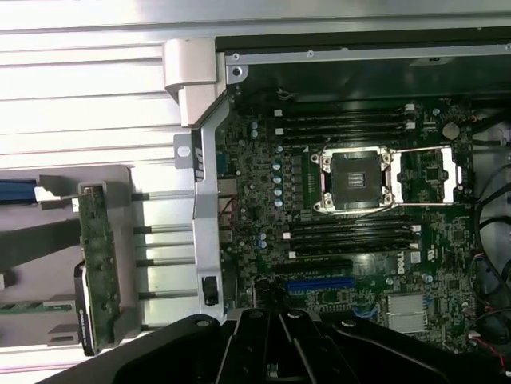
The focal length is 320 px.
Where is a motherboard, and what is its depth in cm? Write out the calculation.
Location: (346, 198)
Edges: (343, 103), (348, 311)
Apparent span = sqrt((348 - 343)^2 + (311 - 103)^2) = 208 px
Actual span ≈ 24.0 cm
Depth = focal length * actual span / apparent span = 320 * 24.0 / 208 = 36.9 cm
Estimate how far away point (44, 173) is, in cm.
36.5
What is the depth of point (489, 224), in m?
0.38
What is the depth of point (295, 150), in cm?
35.8
